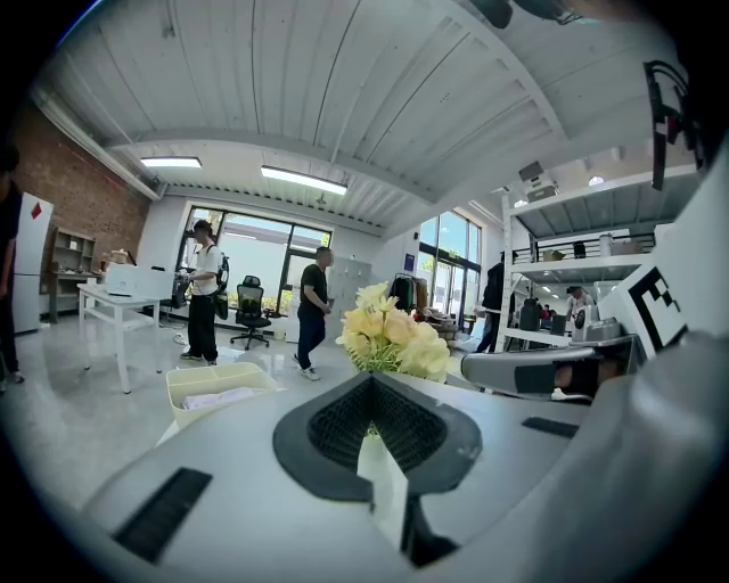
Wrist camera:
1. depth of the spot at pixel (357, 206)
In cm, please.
332
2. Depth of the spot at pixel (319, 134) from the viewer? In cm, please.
158
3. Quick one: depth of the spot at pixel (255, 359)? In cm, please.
201
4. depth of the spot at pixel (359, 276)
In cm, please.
353
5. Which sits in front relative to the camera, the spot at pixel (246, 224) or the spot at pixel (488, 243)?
spot at pixel (246, 224)
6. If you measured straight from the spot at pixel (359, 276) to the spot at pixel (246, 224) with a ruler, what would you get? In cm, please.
285
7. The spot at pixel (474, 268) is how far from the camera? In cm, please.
572
